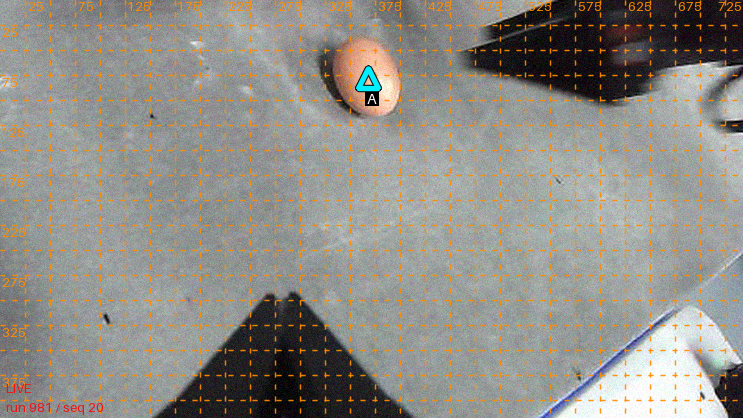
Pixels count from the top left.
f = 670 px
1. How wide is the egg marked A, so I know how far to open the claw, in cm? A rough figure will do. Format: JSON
{"value_cm": 4}
